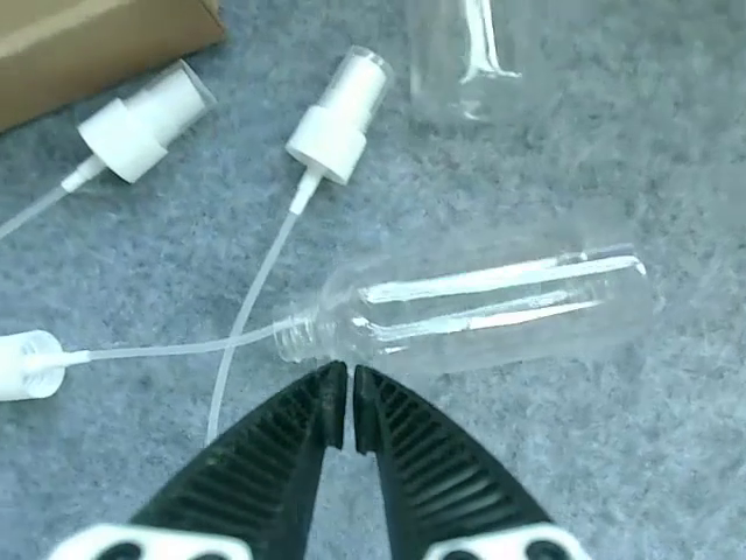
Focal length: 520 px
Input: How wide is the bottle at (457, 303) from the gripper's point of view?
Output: 0.048 m
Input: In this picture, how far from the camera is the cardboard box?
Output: 0.155 m
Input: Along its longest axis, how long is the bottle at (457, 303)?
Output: 0.133 m
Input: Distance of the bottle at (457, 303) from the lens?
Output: 0.187 m
